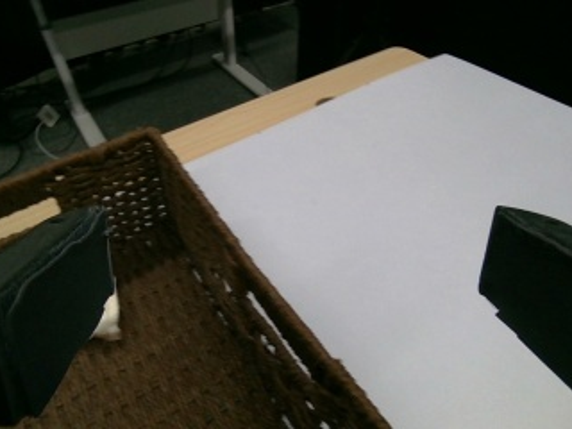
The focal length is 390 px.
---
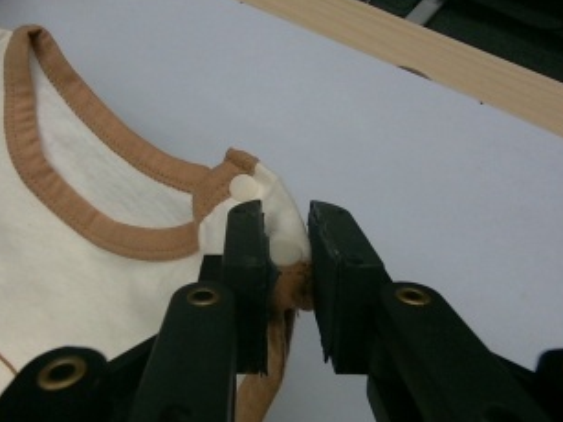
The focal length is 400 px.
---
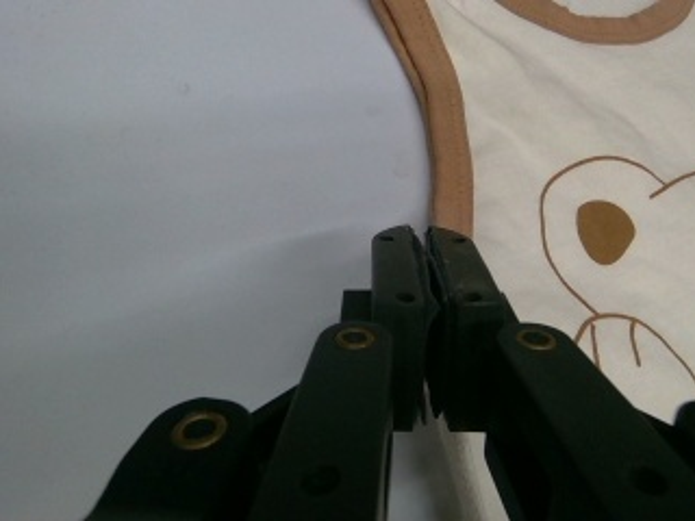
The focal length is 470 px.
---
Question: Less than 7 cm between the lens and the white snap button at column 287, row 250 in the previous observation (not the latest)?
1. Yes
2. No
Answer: 2.

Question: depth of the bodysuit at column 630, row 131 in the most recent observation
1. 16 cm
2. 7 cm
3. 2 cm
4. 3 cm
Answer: 1.

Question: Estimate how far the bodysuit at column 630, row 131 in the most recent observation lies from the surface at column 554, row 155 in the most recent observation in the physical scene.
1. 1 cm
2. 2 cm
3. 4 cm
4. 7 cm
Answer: 3.

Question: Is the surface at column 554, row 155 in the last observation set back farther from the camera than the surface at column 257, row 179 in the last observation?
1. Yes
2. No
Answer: 1.

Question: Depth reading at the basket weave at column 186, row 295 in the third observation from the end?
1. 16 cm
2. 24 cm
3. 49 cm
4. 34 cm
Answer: 4.

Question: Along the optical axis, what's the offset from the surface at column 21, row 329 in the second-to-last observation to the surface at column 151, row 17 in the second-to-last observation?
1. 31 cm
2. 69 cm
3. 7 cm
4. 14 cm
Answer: 4.

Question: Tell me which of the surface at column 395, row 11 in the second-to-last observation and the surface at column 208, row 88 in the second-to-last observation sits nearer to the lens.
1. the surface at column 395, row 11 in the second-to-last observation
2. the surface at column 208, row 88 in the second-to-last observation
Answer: 2.

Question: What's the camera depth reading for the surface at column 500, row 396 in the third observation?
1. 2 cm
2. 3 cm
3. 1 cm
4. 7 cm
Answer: 4.

